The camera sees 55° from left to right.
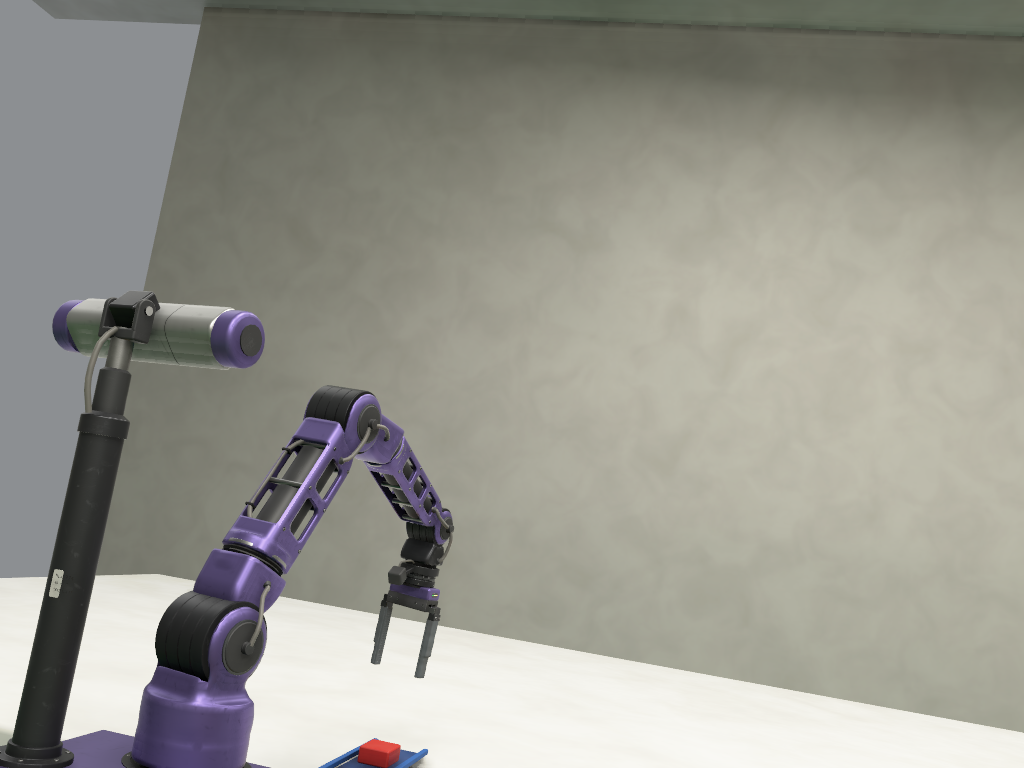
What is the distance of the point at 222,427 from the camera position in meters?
7.57

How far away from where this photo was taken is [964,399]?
21.367 ft

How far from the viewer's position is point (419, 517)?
163.3 centimetres

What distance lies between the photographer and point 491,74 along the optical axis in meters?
7.63

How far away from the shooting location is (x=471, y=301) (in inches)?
288.88

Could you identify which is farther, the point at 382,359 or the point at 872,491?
the point at 382,359

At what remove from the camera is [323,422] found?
4.560 feet

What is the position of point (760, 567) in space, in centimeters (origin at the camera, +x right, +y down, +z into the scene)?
(167.8, 123.9, 659.0)

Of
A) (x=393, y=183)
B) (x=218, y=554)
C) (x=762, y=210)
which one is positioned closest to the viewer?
(x=218, y=554)

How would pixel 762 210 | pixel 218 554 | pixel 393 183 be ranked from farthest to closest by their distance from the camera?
1. pixel 393 183
2. pixel 762 210
3. pixel 218 554

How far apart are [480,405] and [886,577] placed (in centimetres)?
301.5

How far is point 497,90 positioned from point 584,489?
3169 mm

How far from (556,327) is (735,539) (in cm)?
196.8

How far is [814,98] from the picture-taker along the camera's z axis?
7.08 metres

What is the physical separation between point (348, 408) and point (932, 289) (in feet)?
20.25

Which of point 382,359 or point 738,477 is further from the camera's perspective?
point 382,359

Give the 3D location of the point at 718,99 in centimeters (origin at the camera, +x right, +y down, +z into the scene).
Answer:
(152.8, -210.5, 722.1)

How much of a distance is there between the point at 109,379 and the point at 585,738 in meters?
1.51

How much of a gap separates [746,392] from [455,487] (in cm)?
218.4

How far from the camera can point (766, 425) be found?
22.125ft

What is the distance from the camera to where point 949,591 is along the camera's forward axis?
6328 millimetres

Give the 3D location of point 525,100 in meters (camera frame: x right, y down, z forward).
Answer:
(0.104, -2.188, 7.533)

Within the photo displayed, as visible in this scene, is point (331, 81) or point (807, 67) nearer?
point (807, 67)
